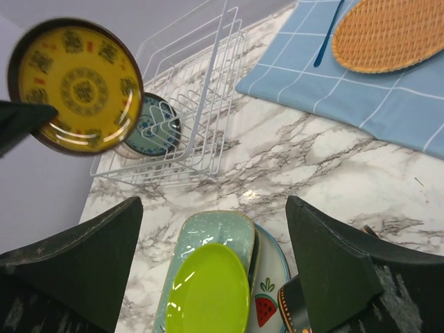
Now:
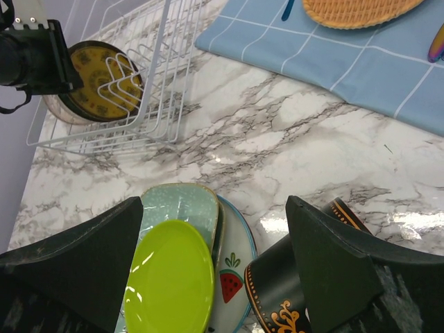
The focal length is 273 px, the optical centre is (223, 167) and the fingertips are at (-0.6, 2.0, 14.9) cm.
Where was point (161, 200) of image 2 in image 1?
[203, 225]
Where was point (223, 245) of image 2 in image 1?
[259, 270]
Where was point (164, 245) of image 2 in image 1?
[204, 266]
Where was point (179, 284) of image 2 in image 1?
[217, 303]
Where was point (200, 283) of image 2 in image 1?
[236, 302]
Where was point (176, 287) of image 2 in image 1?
[214, 305]
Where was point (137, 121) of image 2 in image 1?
[183, 155]
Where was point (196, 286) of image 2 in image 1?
[232, 304]
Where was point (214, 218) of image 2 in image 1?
[251, 243]
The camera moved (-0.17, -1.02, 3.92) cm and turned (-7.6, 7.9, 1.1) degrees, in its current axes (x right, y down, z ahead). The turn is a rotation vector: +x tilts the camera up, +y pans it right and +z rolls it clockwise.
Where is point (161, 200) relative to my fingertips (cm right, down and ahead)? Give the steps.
In image 1: (203, 225)
Lens distortion: small, but there's too little parallax to triangulate reliably
Estimated depth ≈ 37.6 cm
Right of the camera ≈ -8.5 cm
Down from the camera ≈ 4.4 cm
Offset = (right, down, depth) - fingertips = (-8.5, 4.4, 37.6) - (-0.6, 2.0, 14.9) = (-7.9, 2.4, 22.7) cm
Between the fingers? no
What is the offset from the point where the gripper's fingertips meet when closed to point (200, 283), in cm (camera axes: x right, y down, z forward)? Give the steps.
In image 1: (236, 302)
Lens distortion: small
Without the rotation = (236, 302) rotated by (7.6, -7.9, -1.1) degrees = (201, 260)
Parallax in y = 260 - 283 = -23 px
Pixels from centre = 260 - 167 = 93 px
Depth = (focal length × move down - pixels from centre × move ahead) / parallax = (273 × (-1.02) - 93 × 3.92) / (-23) = (-278.46 - 364.56) / (-23) = -643.02 / (-23) = 28.0 cm
Right of the camera = (x - centre x) × depth / focal length = (200 - 223) × 28.0 / 273 = -2.4 cm
Down from the camera = (y - centre y) × depth / focal length = (283 - 167) × 28.0 / 273 = 11.9 cm
Offset = (right, down, depth) - fingertips = (-2.4, 11.9, 28.0) - (-0.6, 2.0, 14.9) = (-1.8, 9.9, 13.1) cm
Between the fingers? no
